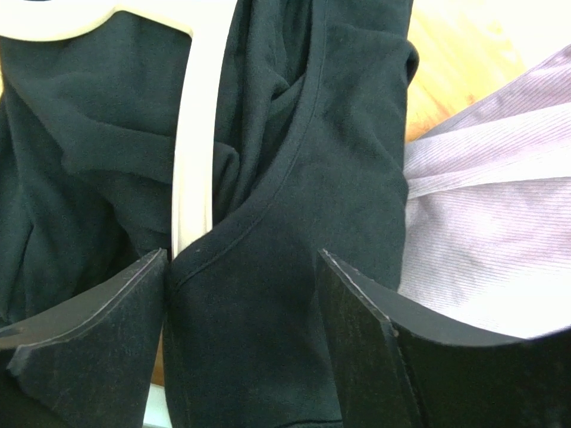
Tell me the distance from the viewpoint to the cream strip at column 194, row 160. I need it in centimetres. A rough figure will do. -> 14 cm, roughly.
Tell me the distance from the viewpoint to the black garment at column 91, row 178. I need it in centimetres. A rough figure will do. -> 15 cm, roughly.
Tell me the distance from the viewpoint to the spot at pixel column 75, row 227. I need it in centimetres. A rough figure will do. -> 16 cm, roughly.
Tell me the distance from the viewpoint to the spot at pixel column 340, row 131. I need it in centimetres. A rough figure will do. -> 18 cm, roughly.
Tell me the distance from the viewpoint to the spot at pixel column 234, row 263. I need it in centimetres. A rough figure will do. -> 15 cm, roughly.
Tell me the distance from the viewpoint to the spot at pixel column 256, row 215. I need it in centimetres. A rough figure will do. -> 15 cm, roughly.
